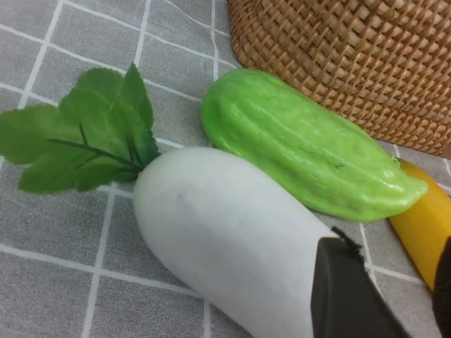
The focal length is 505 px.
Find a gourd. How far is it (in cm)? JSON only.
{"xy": [308, 146], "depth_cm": 26.3}
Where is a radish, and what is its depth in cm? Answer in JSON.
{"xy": [225, 235], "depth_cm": 19.0}
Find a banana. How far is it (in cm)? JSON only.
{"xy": [427, 219], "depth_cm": 29.9}
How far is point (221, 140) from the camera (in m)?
0.27
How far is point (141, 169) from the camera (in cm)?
21.6
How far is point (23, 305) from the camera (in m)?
0.18
